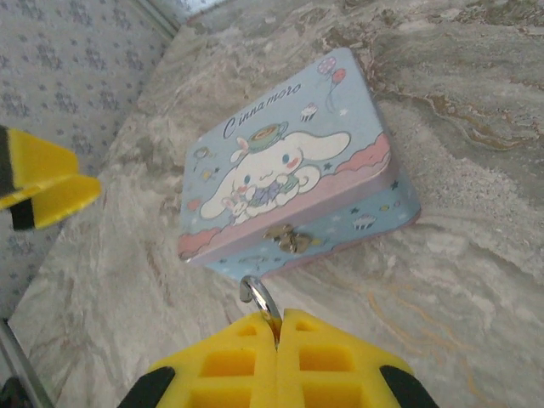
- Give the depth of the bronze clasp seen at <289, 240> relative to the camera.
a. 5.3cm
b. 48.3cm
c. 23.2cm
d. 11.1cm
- c.
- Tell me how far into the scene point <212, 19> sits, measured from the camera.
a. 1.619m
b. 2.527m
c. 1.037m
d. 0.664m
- d.
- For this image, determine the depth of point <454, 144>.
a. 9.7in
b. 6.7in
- a.
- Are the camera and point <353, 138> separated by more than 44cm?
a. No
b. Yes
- a.
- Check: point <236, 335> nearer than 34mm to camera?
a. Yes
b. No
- b.
